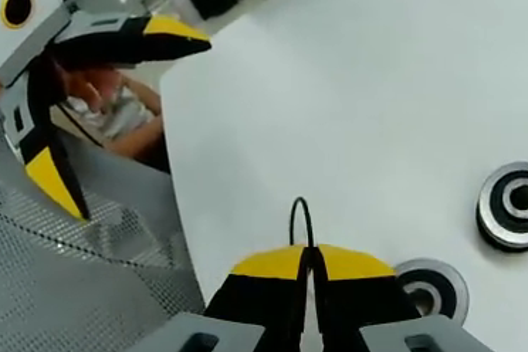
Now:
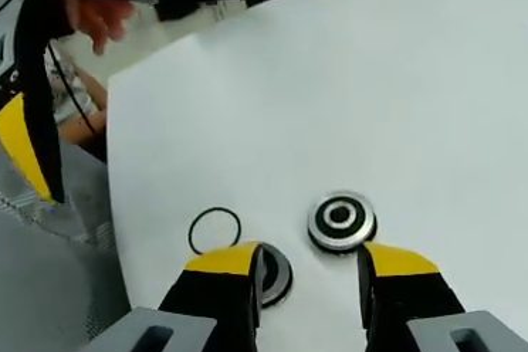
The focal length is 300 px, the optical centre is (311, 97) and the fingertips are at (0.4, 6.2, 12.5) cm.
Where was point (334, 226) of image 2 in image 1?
[517, 214]
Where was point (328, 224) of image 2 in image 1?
[509, 212]
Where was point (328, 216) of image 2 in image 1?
[508, 200]
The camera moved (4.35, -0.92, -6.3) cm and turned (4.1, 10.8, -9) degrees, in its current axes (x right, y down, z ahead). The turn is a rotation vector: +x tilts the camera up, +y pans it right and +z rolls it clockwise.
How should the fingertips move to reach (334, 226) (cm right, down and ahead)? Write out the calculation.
Same point in image 1: (517, 214)
Lens distortion: too large to triangulate
Depth by eye ≈ 16.7 cm
Right of the camera ≈ 1.4 cm
Down from the camera ≈ 7.7 cm
From the fingertips = (right, down, depth) − fingertips = (1.4, 7.7, 16.7) − (0.4, 6.2, 12.5) = (1.0, 1.5, 4.2) cm
Between the fingers? no
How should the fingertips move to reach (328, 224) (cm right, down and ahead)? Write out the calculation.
Same point in image 1: (509, 212)
Lens distortion: too large to triangulate
Depth by eye ≈ 16.9 cm
Right of the camera ≈ 1.0 cm
Down from the camera ≈ 7.7 cm
From the fingertips = (right, down, depth) − fingertips = (1.0, 7.7, 16.9) − (0.4, 6.2, 12.5) = (0.6, 1.5, 4.4) cm
Between the fingers? no
